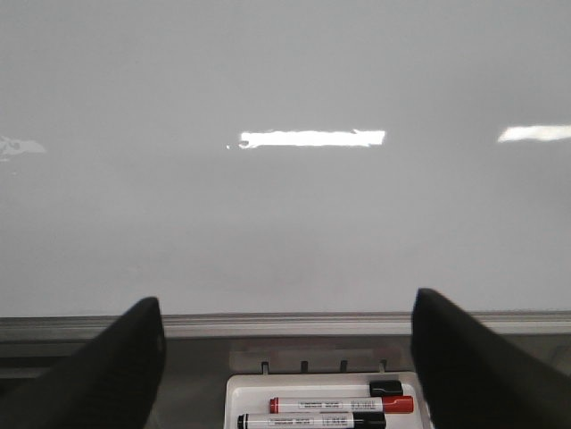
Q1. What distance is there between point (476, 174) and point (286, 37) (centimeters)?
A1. I'd say 17.0 cm.

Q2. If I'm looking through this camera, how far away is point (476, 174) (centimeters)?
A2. Roughly 32.5 cm from the viewpoint.

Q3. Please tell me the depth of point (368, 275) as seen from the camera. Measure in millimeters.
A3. Around 337 mm.

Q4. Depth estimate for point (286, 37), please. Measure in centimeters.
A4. Close to 30.8 cm.

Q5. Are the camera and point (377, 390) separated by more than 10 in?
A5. yes

